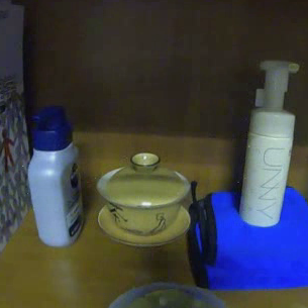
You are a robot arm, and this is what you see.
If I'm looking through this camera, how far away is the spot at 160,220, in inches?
10.9 in
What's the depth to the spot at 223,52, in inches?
13.3 in
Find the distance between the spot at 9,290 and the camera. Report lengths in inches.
8.9 in
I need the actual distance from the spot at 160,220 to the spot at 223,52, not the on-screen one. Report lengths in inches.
8.4 in
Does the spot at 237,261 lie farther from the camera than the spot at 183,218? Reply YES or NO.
NO
